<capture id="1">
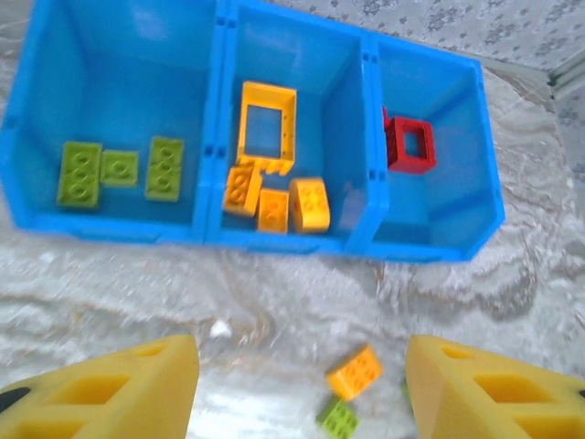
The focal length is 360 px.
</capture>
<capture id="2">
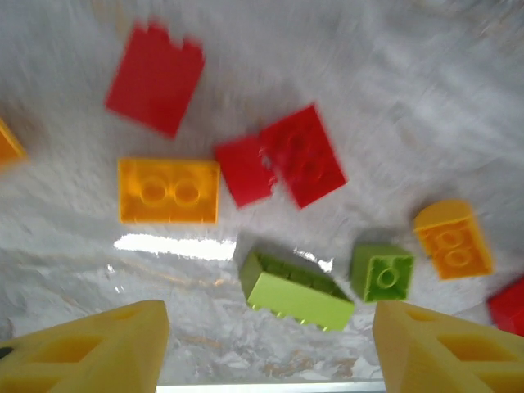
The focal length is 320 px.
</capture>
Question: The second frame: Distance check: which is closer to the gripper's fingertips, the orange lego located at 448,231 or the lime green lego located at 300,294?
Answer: The lime green lego.

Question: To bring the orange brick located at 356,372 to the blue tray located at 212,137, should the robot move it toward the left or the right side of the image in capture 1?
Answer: Left.

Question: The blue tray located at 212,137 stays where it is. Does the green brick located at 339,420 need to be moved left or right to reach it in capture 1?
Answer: Left.

